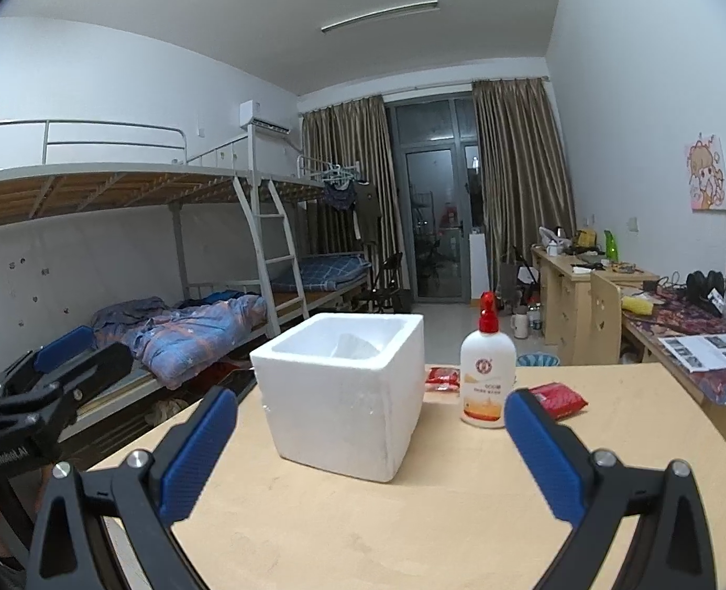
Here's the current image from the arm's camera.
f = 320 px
The depth of the surface at (271, 356) is 35 centimetres.
The actual distance between the surface at (347, 266) and the surface at (570, 81) is close to 318 centimetres.
Looking through the camera, the surface at (347, 266) is about 362 centimetres away.
The straight-line distance between the surface at (307, 258) and the surface at (245, 147) is 158 centimetres.
